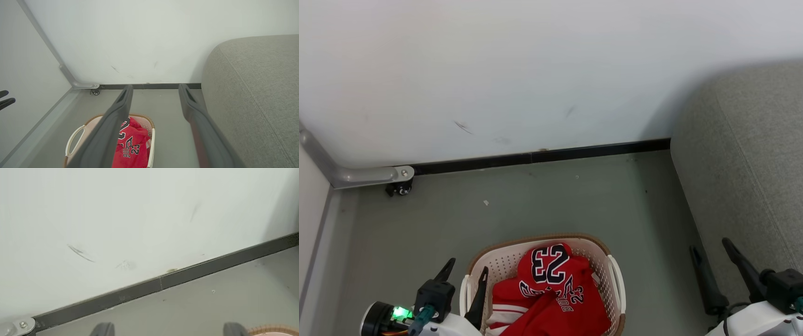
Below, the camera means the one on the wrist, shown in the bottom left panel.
Find the distance between the spot at x=230, y=265 and the camera.
Approximately 28.8 in.
Find the distance between the spot at x=186, y=175 and the camera.
Approximately 22.1 in.
Find the distance between the spot at x=100, y=175 and the camera.
Approximately 20.5 in.
Find the distance between the spot at x=277, y=292 and the camera.
Approximately 25.2 in.
Find the distance between the spot at x=7, y=216 and the camera.
Approximately 20.3 in.
Find the distance between the spot at x=120, y=298 and the camera.
Approximately 27.1 in.
Depth of the spot at x=68, y=210 from the viewer?
Approximately 21.2 in.
